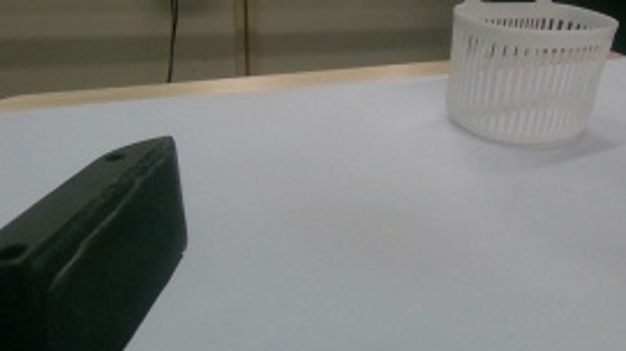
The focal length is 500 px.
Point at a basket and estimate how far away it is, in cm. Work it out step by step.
Pixel: (530, 47)
Opposite edges: (452, 26), (600, 72)
Span in pixels = sqrt((600 - 452)^2 + (72 - 26)^2) = 155 px
Real span ≈ 11.9 cm
Distance = focal length * real span / span in pixels = 500 * 11.9 / 155 = 38.4 cm
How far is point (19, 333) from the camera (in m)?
0.054
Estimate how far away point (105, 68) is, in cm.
139.8
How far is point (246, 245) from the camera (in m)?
0.268
